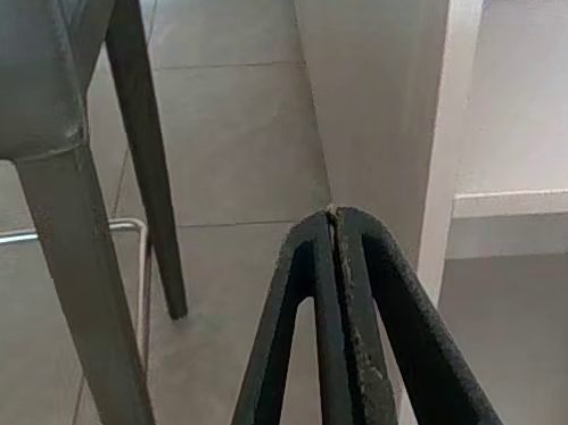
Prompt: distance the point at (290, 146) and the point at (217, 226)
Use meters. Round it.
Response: 0.3 m

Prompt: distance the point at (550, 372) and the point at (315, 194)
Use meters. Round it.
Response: 0.6 m

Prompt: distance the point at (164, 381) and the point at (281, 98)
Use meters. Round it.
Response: 0.8 m

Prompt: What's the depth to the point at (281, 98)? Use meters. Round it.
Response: 1.5 m

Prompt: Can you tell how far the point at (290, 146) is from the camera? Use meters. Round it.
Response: 1.4 m

